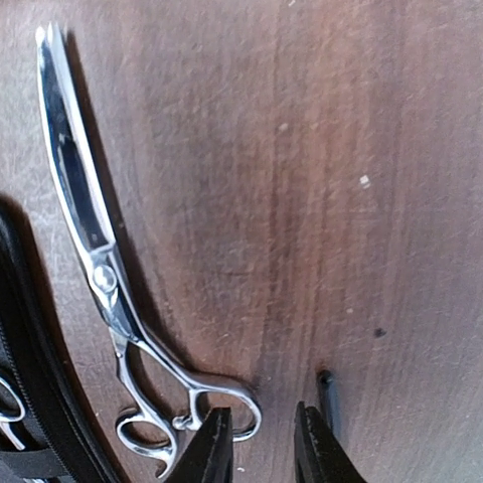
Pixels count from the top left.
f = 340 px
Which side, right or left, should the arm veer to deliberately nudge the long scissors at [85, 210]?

Left

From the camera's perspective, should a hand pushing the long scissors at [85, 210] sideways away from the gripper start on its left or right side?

Right

